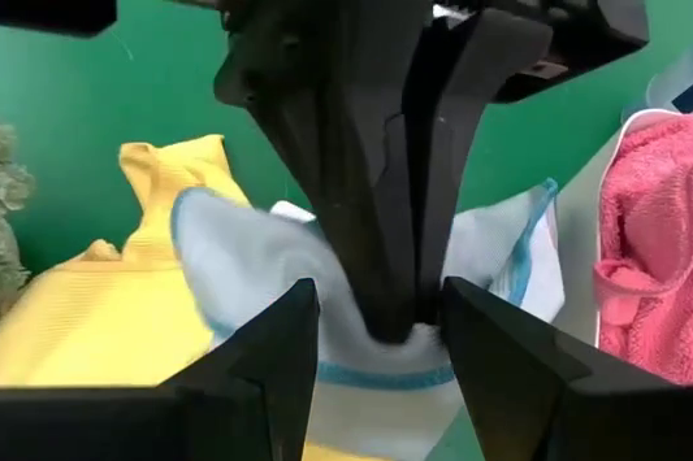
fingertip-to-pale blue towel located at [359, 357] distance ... 17 mm
